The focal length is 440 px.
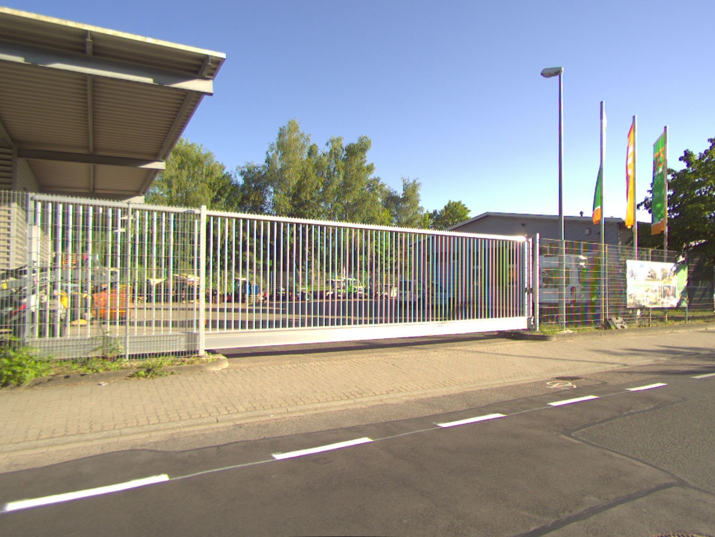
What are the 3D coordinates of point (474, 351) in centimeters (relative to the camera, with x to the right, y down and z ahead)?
(243, 165, 920)

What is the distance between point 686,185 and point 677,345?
9.87m

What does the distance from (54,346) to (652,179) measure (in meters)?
19.9

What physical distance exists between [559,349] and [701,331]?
704 cm

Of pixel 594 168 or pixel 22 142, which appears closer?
pixel 22 142

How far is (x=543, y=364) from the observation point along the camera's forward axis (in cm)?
843

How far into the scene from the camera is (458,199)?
7345cm

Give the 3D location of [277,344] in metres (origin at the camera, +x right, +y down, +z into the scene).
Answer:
(-1.73, 1.56, 9.40)

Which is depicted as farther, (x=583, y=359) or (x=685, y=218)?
(x=685, y=218)

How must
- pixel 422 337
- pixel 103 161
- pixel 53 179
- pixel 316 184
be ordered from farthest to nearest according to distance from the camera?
1. pixel 316 184
2. pixel 53 179
3. pixel 103 161
4. pixel 422 337

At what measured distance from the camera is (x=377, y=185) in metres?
60.0

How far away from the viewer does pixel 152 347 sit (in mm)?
7892

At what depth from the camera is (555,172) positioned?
43.4 ft

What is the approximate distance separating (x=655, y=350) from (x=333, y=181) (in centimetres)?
5070

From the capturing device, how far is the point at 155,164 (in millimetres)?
15447

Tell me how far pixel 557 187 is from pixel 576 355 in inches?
224

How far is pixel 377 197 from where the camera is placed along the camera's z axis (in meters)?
68.3

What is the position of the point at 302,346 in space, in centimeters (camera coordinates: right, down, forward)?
(-115, 156, 920)

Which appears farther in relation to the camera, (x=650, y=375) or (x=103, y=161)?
(x=103, y=161)

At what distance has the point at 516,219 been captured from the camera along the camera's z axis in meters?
27.2

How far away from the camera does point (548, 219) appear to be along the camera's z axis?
25360mm

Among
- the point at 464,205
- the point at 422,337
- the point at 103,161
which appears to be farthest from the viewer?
the point at 464,205

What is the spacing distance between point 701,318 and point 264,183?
152 ft
